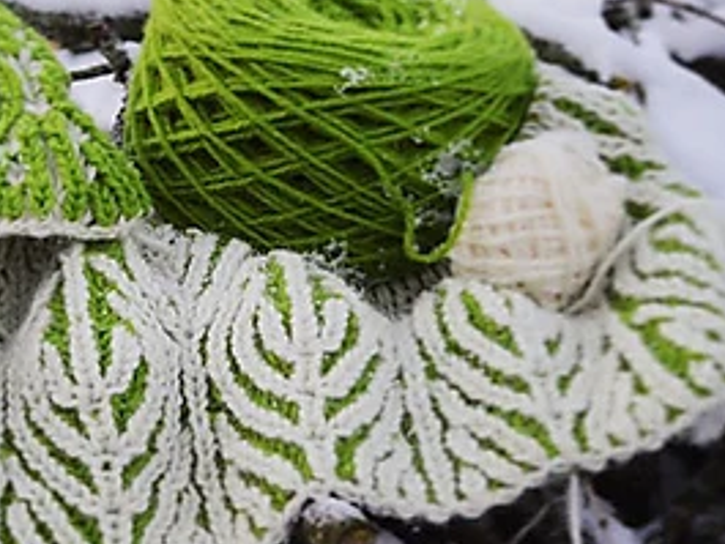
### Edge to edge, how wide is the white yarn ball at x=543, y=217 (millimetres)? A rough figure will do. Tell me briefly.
About 48 mm across.

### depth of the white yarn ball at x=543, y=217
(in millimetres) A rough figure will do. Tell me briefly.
About 492 mm.

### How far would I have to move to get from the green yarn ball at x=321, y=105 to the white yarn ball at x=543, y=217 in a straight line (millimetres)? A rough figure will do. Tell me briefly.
approx 69 mm

